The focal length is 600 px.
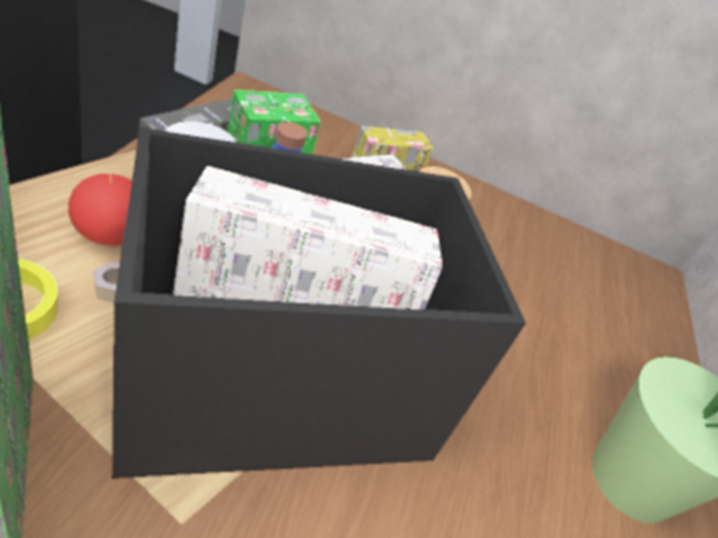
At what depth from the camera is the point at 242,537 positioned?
516 millimetres

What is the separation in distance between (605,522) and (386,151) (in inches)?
19.58

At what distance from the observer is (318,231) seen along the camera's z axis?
18.92 inches

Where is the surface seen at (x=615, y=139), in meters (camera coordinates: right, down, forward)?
(0.431, -0.218, 0.967)

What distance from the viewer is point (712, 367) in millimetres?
824

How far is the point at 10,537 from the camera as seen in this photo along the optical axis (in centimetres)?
41.6

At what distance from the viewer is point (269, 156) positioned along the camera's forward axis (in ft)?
1.808

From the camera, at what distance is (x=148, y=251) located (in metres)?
0.606

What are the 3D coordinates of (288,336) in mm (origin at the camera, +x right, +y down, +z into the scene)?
(-49, 48, 434)

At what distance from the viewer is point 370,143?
0.732 m

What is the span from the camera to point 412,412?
21.25 inches

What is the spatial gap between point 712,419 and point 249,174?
521 mm

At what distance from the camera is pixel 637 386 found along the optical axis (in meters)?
0.591

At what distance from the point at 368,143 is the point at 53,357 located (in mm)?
407

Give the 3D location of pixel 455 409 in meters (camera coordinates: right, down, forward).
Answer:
(0.090, 0.132, 0.550)

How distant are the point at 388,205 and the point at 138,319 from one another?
0.958ft
